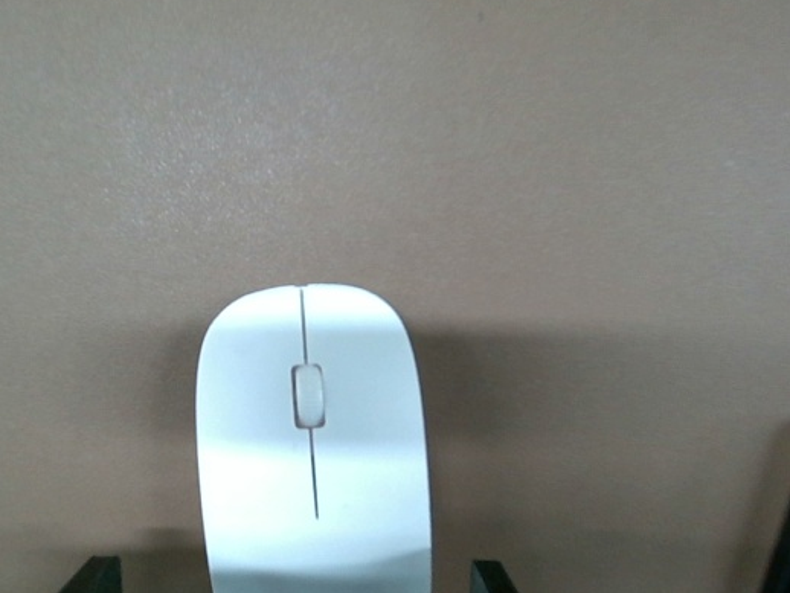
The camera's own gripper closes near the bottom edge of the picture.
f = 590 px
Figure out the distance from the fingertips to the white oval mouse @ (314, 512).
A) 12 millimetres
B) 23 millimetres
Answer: B) 23 millimetres
